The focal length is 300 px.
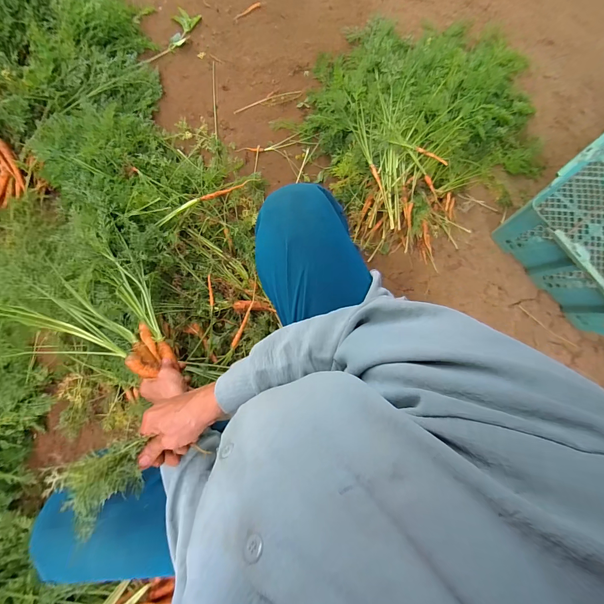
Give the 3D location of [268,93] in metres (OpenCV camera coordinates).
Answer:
(-0.094, -0.578, 0.803)

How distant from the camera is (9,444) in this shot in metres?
0.699

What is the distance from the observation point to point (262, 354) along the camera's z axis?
0.357m

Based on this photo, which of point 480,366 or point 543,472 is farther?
point 480,366

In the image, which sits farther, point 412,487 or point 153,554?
point 153,554

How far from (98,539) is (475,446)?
1.517 feet

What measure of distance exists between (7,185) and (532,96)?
4.589ft

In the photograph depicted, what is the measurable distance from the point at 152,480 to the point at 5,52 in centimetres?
102.3

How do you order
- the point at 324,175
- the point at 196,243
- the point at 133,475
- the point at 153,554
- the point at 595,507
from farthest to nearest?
the point at 324,175
the point at 196,243
the point at 153,554
the point at 133,475
the point at 595,507

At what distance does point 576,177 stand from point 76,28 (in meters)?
1.329

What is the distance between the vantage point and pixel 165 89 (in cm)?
80.1

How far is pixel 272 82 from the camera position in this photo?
806 mm

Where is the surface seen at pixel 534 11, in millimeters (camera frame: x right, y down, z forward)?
(652, -820, 842)

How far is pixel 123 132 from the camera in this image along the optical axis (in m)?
0.679

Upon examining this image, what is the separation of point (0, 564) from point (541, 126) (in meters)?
1.627

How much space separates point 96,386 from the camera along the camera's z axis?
736 millimetres

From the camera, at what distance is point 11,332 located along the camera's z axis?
723 millimetres

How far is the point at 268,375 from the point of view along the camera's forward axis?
1.139ft

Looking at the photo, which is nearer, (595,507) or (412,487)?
(595,507)

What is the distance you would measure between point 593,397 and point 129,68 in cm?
107.9

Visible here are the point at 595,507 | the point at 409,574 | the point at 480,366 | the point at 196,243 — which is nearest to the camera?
the point at 595,507

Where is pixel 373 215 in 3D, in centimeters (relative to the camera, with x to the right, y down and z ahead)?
(17.4, -21.8, 75.0)

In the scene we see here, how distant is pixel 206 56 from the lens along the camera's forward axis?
2.655ft
